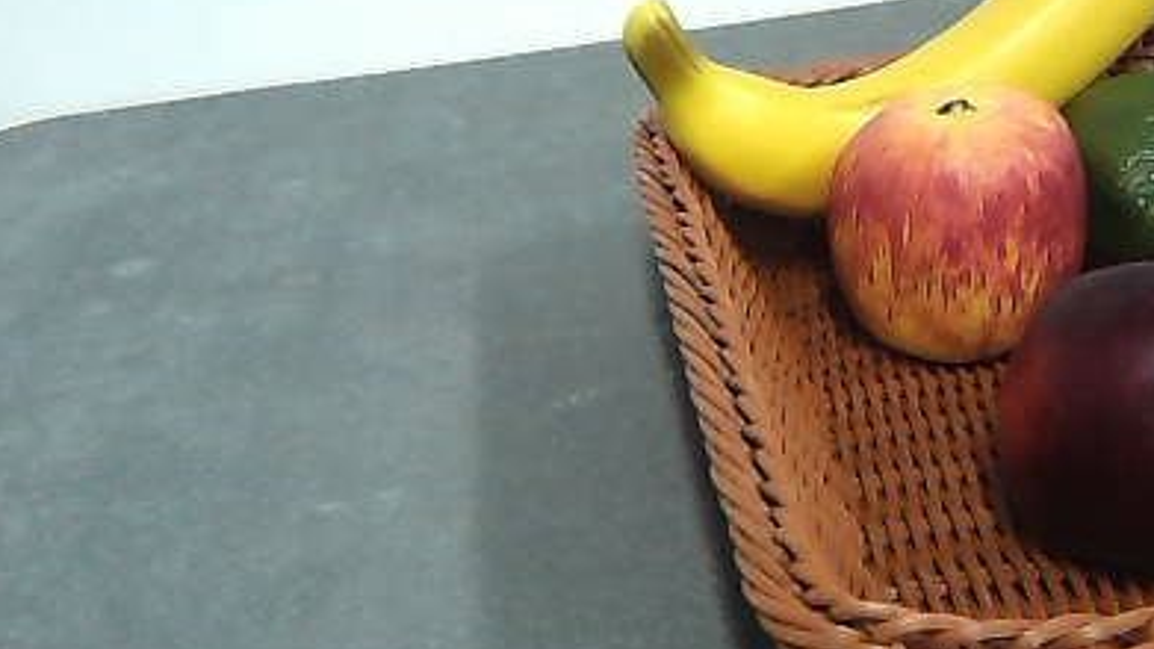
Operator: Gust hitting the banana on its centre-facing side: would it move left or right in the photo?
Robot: Right
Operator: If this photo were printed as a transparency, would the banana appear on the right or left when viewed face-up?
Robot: Right
